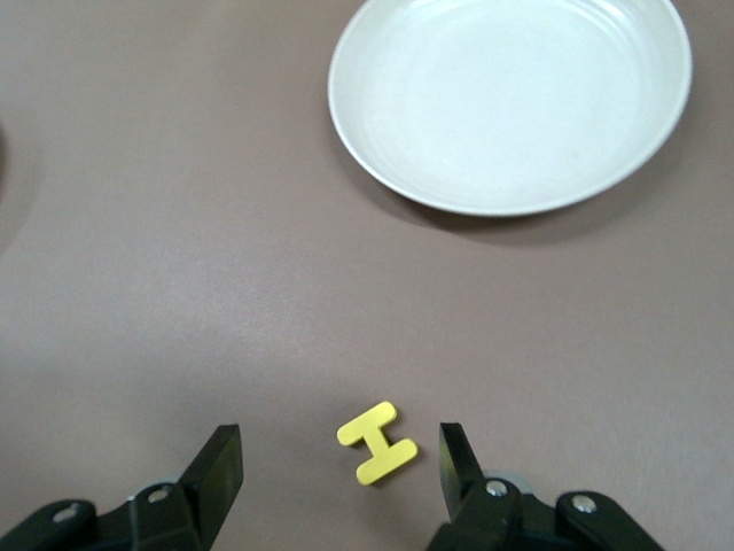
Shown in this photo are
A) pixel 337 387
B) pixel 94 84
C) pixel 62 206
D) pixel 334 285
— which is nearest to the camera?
pixel 337 387

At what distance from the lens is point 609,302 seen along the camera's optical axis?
22.8 centimetres

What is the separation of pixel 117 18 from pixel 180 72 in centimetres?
10.8

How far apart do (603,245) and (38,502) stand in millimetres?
348

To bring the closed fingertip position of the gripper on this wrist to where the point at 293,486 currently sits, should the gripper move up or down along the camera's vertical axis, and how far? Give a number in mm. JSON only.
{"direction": "down", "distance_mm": 48}

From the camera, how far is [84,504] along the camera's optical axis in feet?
0.345

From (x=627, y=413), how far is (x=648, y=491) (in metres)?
0.034

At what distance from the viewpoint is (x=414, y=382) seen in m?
0.233

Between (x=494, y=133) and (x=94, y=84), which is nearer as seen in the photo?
(x=494, y=133)

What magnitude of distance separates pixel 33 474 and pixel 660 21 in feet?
1.466

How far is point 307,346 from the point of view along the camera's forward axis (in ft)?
0.827

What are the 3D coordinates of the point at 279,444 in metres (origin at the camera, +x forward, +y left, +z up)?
(0.236, 0.048, -0.089)

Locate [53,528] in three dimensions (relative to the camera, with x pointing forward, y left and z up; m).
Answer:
(0.096, 0.069, -0.055)

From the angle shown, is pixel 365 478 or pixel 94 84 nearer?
pixel 365 478

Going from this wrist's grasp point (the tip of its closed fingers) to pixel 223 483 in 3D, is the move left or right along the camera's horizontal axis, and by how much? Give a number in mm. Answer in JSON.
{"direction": "left", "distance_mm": 34}

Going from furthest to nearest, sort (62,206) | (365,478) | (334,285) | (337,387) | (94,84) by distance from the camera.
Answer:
1. (94,84)
2. (62,206)
3. (334,285)
4. (337,387)
5. (365,478)

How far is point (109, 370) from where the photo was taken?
272 millimetres

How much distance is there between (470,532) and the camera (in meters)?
0.089

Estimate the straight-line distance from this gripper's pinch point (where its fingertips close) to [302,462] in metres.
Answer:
0.080

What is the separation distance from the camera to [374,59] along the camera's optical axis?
300 mm

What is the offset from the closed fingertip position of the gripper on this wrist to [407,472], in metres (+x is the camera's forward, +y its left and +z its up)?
(0.055, -0.030, -0.037)

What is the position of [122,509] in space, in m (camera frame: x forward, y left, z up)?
(0.111, 0.063, -0.059)

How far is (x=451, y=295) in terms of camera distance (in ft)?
0.806

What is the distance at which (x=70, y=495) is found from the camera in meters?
0.249

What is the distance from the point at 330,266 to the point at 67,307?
184 millimetres

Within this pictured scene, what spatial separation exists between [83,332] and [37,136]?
0.624 feet

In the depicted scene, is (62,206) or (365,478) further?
(62,206)
